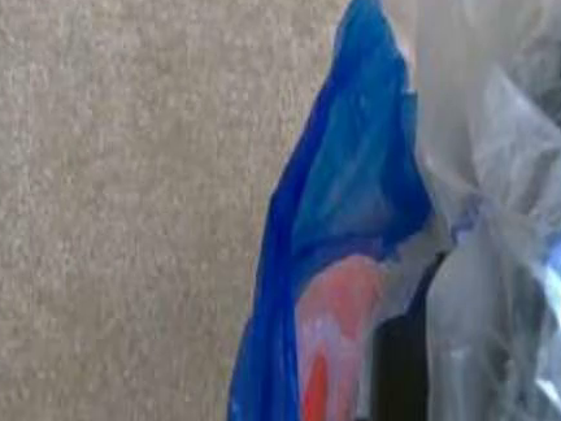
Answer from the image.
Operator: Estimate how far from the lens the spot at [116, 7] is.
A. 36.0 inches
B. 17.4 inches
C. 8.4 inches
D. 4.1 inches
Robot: B. 17.4 inches
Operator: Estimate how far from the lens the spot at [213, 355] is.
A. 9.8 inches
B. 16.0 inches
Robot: B. 16.0 inches
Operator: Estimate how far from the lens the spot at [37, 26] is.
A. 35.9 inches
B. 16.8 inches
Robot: B. 16.8 inches
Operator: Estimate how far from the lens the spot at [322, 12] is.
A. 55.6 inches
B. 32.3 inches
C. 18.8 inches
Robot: C. 18.8 inches
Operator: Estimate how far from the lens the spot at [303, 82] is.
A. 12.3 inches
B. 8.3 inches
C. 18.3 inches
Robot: C. 18.3 inches
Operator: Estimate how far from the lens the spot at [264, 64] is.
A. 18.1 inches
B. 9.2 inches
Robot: A. 18.1 inches
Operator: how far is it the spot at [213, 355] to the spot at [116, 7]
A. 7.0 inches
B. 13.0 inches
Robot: A. 7.0 inches
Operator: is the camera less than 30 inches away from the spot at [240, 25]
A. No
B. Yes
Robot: B. Yes
